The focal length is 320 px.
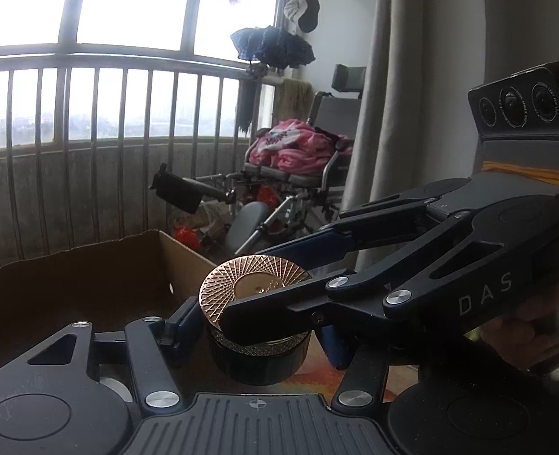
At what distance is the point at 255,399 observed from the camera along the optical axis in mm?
62

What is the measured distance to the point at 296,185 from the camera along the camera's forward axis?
125.6 centimetres

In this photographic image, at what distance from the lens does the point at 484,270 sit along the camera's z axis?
0.281 ft

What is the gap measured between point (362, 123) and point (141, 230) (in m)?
1.249

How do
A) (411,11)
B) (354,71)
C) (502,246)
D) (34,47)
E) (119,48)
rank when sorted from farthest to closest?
(354,71)
(119,48)
(34,47)
(411,11)
(502,246)

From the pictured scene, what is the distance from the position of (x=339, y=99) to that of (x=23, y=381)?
1701 mm

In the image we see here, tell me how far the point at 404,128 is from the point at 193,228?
1120 mm

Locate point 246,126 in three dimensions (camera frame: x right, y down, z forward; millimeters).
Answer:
(-184, -581, 1814)

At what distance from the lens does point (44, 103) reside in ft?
3.614

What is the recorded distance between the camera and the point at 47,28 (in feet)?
3.420

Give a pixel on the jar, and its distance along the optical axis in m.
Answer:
(258, 367), 0.135 m

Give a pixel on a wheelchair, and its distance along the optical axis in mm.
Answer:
(293, 185), 1269 mm

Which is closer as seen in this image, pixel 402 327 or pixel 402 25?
pixel 402 327

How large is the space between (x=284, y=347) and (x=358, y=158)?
1031mm

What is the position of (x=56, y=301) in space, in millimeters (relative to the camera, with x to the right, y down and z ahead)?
(-272, 91, 326)

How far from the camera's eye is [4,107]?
96.4 centimetres

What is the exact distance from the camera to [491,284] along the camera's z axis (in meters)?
0.086

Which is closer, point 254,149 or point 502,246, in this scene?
point 502,246

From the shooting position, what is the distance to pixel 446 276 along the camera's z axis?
3.87 inches
